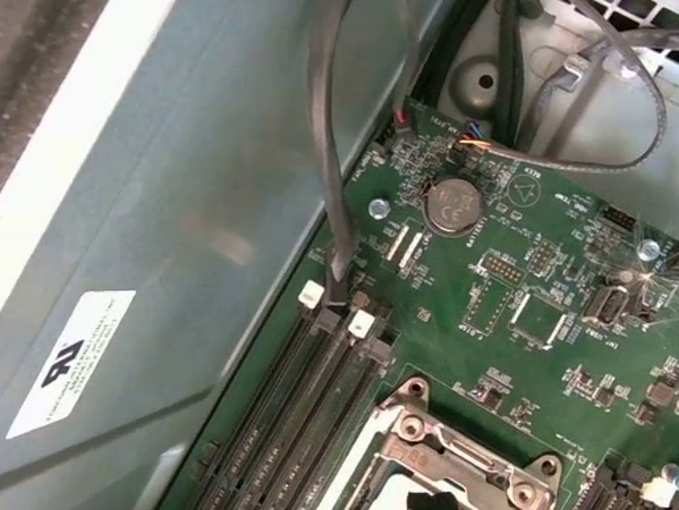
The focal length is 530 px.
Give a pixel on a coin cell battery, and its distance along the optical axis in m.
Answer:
(451, 204), 0.193 m

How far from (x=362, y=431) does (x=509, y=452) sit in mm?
55

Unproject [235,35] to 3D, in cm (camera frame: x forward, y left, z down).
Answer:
(9.1, 1.7, -3.7)

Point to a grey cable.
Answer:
(321, 116)

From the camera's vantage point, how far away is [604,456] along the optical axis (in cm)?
18.2

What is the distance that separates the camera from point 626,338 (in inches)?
7.28

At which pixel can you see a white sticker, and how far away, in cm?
(71,361), 9.8 cm

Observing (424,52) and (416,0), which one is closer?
(416,0)

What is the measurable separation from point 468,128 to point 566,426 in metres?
0.113

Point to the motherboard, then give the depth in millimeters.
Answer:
(580, 262), 190 millimeters

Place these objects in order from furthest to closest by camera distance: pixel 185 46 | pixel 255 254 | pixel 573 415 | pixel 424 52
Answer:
1. pixel 424 52
2. pixel 573 415
3. pixel 255 254
4. pixel 185 46

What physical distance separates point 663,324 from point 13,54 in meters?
0.203

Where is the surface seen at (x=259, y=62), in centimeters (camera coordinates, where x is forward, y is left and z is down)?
(10.3, 1.5, -3.7)

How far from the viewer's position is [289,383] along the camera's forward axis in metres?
0.199

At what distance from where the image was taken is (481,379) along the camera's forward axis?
191mm

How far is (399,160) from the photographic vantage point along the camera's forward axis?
203mm

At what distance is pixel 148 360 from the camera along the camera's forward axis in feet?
0.429

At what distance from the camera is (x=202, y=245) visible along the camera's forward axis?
125 millimetres

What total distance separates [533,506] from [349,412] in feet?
0.240

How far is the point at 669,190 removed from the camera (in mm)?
200

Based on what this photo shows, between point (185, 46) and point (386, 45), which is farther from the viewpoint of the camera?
point (386, 45)
